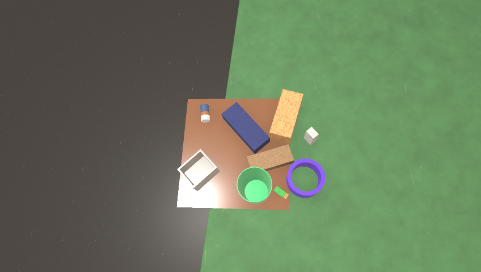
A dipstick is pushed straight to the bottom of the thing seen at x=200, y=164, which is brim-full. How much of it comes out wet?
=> 46 millimetres
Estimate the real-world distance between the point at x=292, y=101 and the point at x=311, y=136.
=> 110 millimetres
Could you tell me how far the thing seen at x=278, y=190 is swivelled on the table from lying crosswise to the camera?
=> 37 deg
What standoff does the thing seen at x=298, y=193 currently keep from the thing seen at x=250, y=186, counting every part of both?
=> 47 millimetres
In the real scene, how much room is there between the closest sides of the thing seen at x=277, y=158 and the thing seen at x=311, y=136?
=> 53 millimetres
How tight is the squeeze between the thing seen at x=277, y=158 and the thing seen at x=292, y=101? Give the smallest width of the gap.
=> 6 millimetres
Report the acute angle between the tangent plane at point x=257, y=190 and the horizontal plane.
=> 0 deg
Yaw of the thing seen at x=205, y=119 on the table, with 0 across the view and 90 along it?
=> 83 deg
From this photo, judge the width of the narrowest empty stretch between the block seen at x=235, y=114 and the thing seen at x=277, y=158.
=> 8 millimetres
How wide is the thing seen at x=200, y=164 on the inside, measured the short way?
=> 60 millimetres
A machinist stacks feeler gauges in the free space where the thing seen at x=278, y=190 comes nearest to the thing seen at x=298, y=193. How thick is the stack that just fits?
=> 11 millimetres
